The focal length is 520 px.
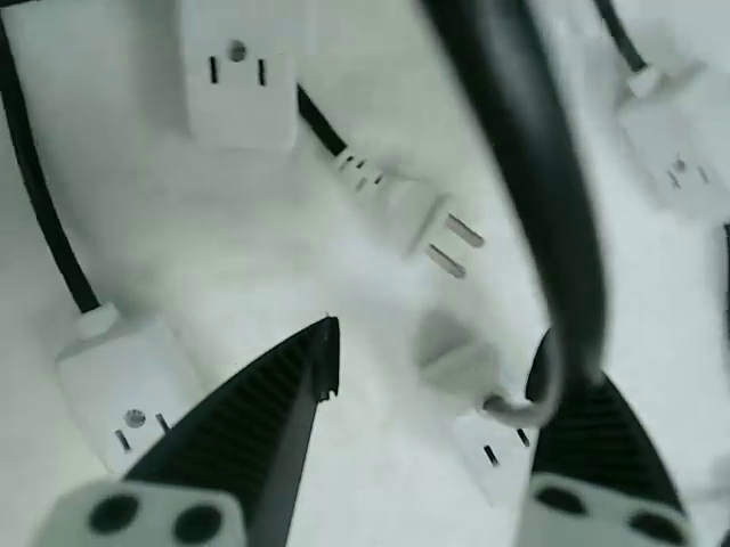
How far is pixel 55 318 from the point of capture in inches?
6.14

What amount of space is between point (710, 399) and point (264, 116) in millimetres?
216

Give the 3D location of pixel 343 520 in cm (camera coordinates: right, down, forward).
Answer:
(-0.5, 9.3, 19.1)

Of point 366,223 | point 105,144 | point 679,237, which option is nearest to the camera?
point 105,144

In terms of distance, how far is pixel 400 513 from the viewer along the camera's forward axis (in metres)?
0.196

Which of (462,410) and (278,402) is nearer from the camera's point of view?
(278,402)

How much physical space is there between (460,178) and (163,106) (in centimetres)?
9.7

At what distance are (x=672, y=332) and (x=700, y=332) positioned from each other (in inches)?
0.57

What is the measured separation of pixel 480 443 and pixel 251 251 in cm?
11.4

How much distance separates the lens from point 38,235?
5.93 inches

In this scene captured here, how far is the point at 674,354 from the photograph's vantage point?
0.213 metres

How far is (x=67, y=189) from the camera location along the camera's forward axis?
0.150 metres

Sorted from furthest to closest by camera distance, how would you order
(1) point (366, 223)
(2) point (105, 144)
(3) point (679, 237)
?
(3) point (679, 237)
(1) point (366, 223)
(2) point (105, 144)

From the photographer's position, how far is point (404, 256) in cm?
17.4

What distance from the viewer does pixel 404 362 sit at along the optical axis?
185mm

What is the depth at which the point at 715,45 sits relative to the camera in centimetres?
19.2

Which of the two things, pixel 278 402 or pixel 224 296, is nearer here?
pixel 278 402

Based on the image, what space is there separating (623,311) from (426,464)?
0.317 feet

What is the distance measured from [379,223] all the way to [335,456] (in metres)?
0.084

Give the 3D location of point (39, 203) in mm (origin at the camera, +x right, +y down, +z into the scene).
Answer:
(-89, -17, 145)

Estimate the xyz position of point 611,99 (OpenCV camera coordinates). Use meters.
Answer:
(0.090, -0.059, 0.186)

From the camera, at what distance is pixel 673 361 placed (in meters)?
0.213

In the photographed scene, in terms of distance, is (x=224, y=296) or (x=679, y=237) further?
(x=679, y=237)
